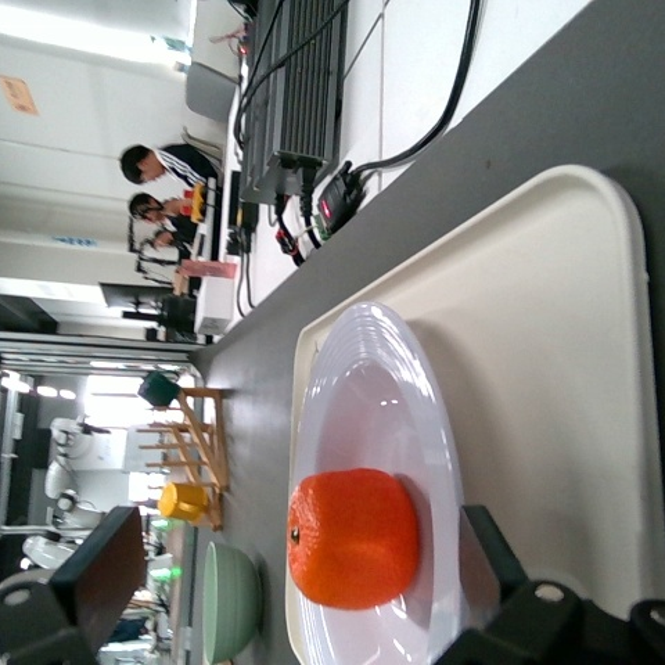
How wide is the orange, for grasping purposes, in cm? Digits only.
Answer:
6.4
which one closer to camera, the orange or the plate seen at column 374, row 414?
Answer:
orange
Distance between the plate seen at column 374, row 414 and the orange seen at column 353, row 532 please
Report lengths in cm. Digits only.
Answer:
9.8
